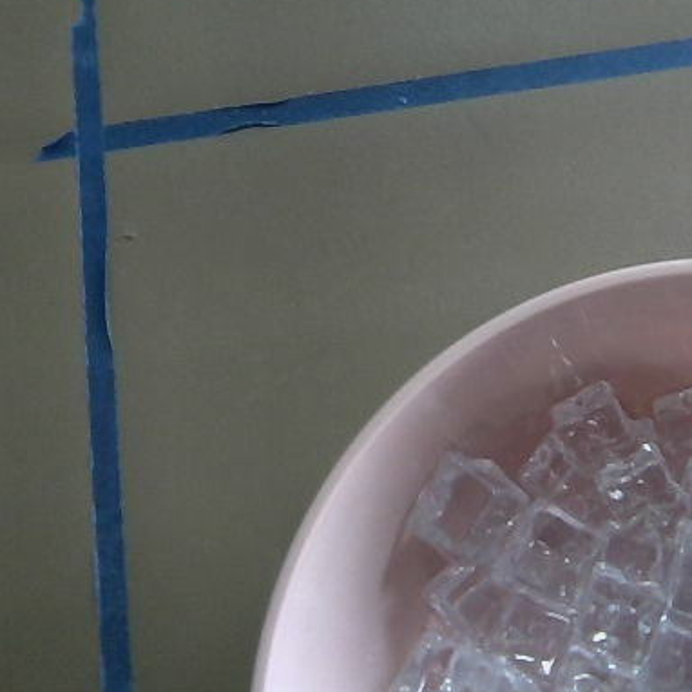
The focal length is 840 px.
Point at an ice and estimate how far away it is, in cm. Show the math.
Location: (468, 506)
Edge pixels: (441, 550), (496, 465)
Apparent size = √((496 − 441)² + (550 − 465)²) = 101 px
Physical size ≈ 2.8 cm
Distance = focal length × physical size ÷ apparent size = 840 × 2.8 ÷ 101 = 23.3 cm
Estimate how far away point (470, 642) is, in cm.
22.9
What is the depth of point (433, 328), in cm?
28.7
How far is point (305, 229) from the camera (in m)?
0.294
